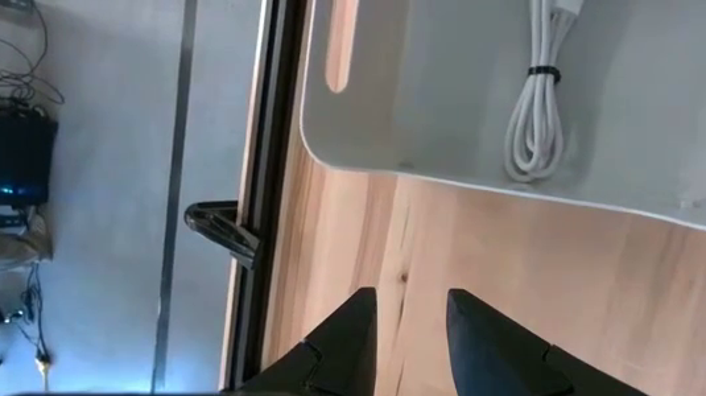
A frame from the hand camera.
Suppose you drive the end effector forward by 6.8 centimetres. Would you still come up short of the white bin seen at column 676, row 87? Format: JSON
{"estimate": true}
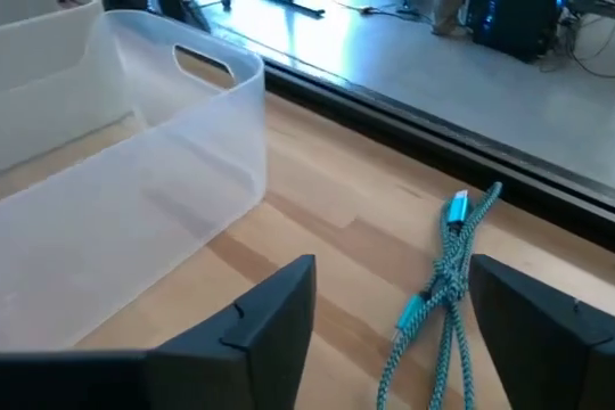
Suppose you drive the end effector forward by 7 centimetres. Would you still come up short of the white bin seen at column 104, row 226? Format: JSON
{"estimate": false}
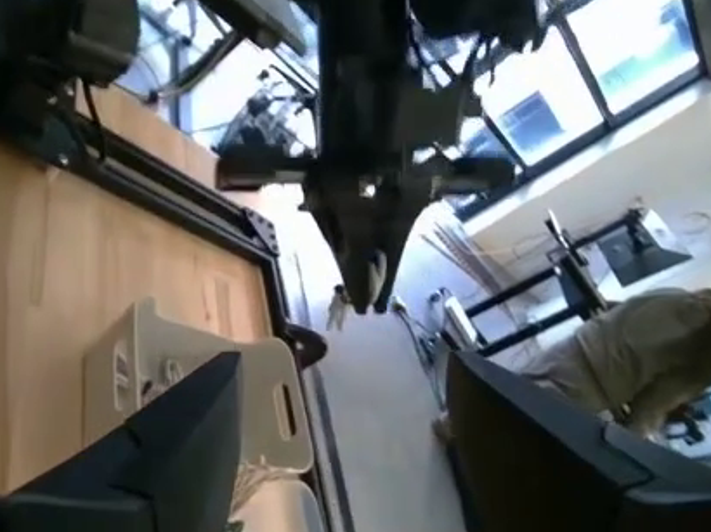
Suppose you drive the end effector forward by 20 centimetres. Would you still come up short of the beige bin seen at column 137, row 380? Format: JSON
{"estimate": true}
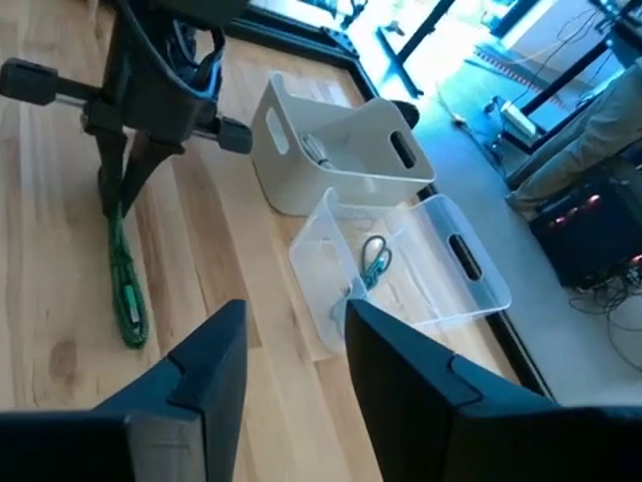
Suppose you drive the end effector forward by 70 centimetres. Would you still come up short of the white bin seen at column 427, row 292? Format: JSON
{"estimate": false}
